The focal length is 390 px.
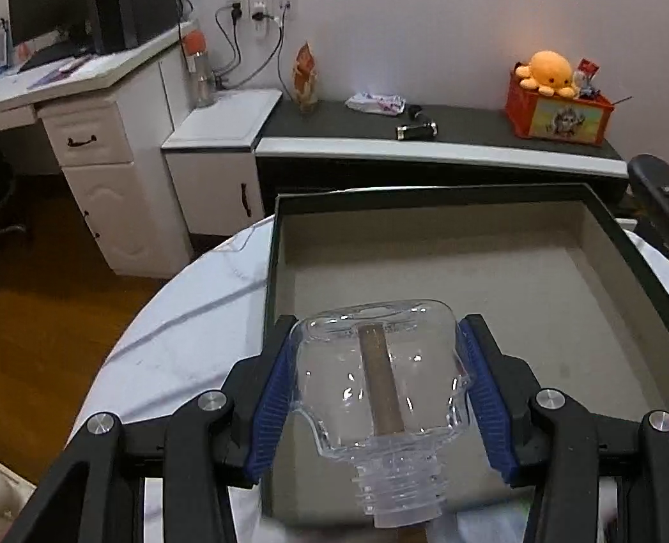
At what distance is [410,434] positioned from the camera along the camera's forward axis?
0.098 metres

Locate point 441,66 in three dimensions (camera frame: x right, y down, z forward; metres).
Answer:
(0.351, -0.687, 1.158)

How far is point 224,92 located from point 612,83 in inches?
57.67

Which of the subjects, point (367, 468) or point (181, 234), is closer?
point (367, 468)

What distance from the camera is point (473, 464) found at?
0.206m

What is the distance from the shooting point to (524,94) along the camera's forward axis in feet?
3.332

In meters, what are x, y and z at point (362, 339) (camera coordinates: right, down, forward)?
(0.008, 0.020, 0.116)

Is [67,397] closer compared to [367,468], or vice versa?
[367,468]

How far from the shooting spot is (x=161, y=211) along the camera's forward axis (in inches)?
44.53

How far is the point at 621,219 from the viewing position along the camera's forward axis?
1.021m

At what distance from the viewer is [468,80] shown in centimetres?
118.0

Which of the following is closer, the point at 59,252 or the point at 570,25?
the point at 570,25

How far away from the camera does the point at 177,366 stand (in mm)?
263

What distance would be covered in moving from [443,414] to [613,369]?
22.4cm

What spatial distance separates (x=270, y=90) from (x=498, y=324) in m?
1.272

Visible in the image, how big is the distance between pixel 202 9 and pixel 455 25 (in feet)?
2.851

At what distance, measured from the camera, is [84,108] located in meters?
0.811

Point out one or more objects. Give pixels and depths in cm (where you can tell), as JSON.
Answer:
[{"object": "clear plastic bottle", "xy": [383, 378]}, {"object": "round white striped cloth", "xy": [176, 333], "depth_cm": 28.2}, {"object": "low black-topped cabinet", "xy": [450, 129], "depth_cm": 112.3}, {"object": "shallow dark-rimmed tray", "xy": [425, 196], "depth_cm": 31.0}]
